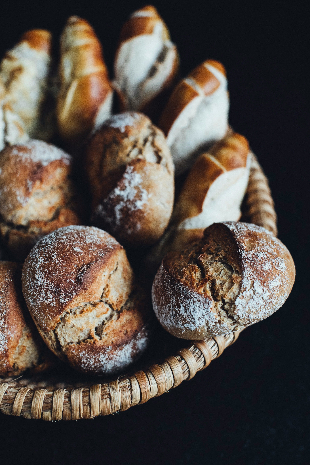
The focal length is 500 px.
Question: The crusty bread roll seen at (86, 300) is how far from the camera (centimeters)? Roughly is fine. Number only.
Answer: 30

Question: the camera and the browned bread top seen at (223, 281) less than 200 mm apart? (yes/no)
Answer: No.

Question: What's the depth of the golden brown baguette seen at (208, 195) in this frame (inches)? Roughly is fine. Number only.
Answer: 14

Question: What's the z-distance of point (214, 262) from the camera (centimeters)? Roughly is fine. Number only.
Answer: 30

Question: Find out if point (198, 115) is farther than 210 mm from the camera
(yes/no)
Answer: Yes.

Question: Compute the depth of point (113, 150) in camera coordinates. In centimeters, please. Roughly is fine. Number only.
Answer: 36

